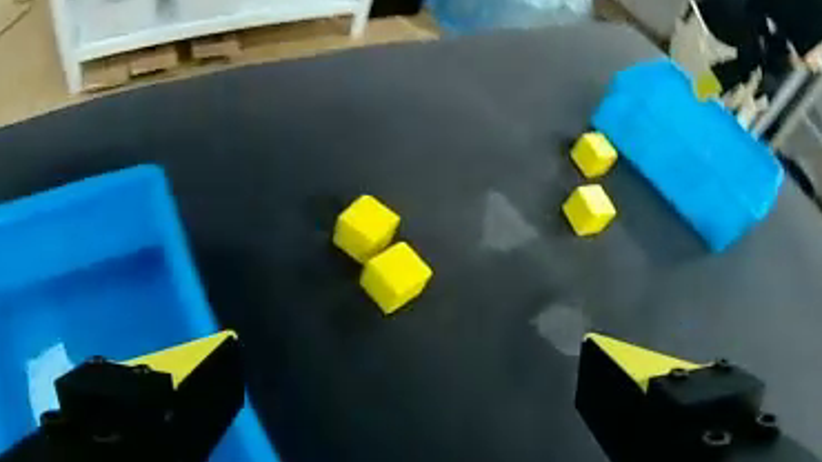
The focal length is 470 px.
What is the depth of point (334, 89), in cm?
43.9
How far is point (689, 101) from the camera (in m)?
0.543
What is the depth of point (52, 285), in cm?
23.6
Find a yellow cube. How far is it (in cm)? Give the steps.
Pixel: (394, 276)
Edge pixels: (374, 297), (416, 255)
Span in pixels = sqrt((416 - 374)**2 + (297 - 255)**2) = 59 px
Physical span ~ 3.9 cm
Distance = focal length * physical span / span in pixels = 470 * 3.9 / 59 = 31.1 cm
